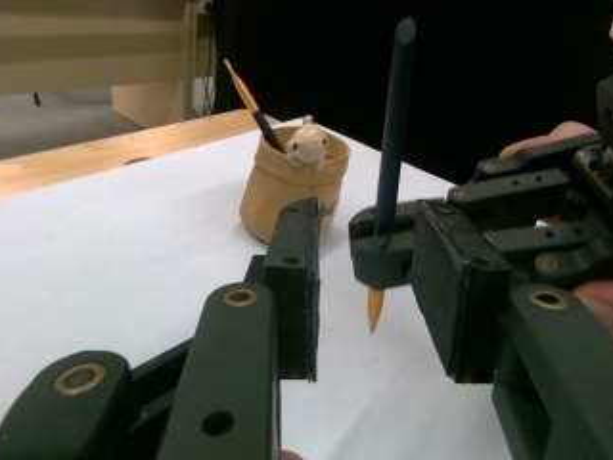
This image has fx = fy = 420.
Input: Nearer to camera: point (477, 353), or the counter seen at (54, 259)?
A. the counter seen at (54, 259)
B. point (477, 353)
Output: B
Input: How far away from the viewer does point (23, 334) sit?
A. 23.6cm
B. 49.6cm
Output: A
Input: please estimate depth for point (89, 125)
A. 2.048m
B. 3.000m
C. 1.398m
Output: A
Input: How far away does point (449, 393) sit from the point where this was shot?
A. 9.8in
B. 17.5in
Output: A
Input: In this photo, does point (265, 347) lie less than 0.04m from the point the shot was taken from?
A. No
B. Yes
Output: A
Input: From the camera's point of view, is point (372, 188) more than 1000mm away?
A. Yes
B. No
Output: B
